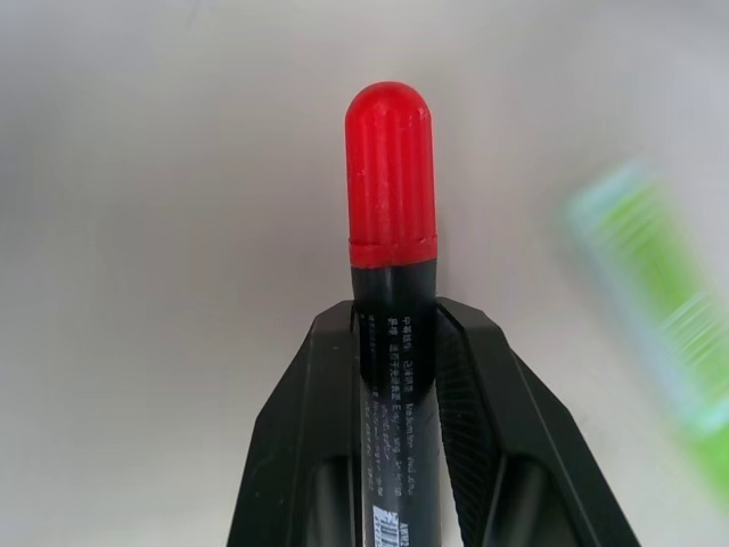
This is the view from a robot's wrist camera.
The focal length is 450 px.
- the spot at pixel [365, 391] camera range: 3.6in
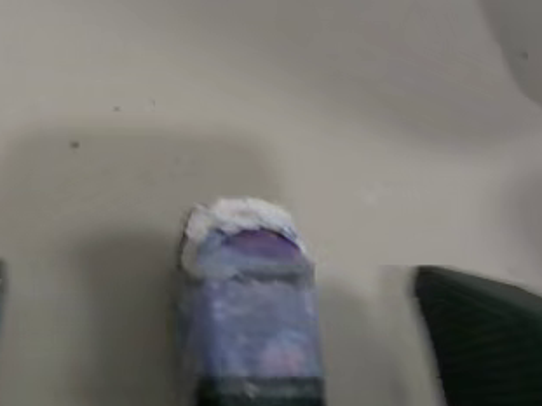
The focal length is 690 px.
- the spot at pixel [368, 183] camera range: 5.0in
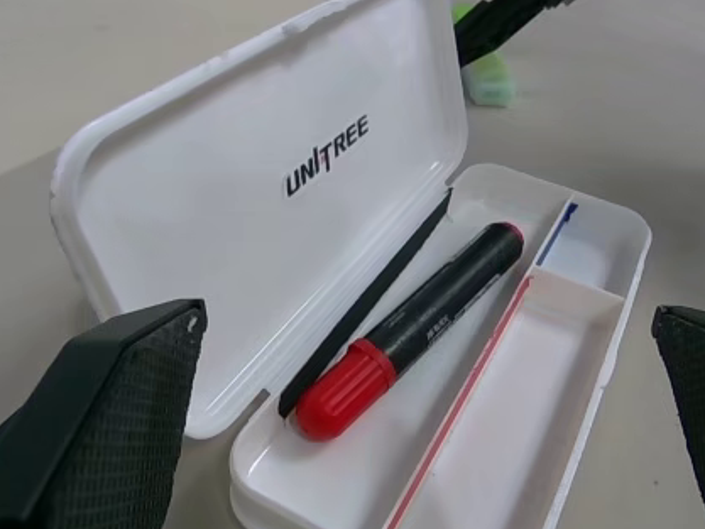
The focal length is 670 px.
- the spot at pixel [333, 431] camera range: 6.3in
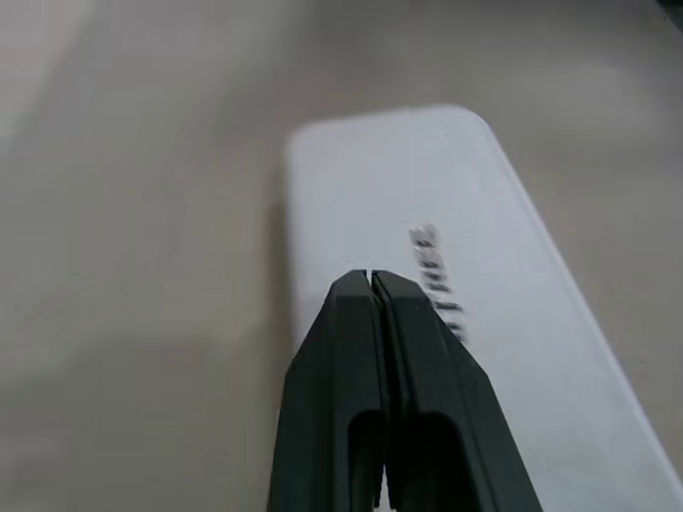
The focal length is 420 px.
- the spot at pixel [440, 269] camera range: 4.4in
